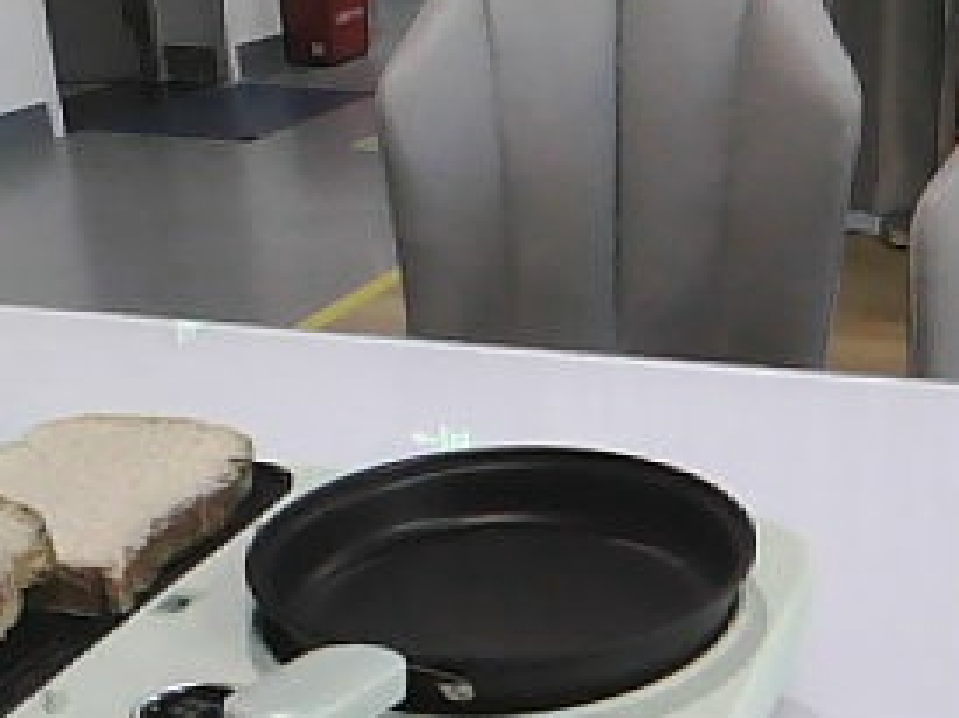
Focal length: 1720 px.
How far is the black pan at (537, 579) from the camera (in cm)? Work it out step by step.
Real size ~ 15.5 cm
Edges: (250, 581), (740, 581)
Size in pixels = 740 - 250 = 490 px
Depth = focal length * real size / size in pixels = 1720 * 15.5 / 490 = 54.4 cm
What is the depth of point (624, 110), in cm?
183.1
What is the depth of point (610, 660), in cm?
49.3
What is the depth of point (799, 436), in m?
0.857
